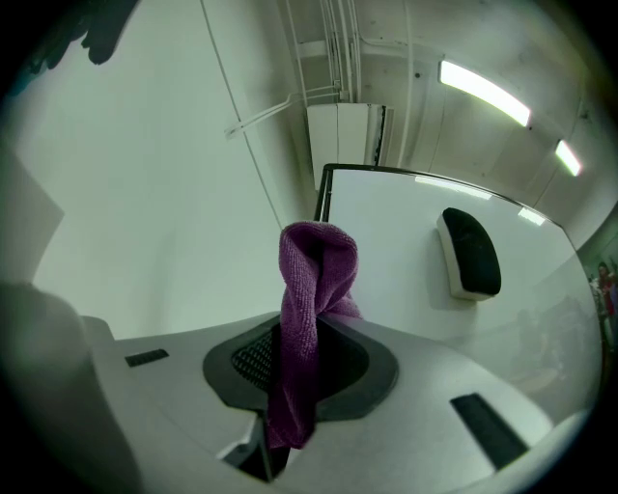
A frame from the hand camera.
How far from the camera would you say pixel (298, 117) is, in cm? 124.4
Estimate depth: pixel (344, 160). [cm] 131.1
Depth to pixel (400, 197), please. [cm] 20.8
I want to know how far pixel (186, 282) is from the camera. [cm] 40.4
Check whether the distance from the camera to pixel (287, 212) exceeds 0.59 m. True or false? True.
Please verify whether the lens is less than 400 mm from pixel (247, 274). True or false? False.
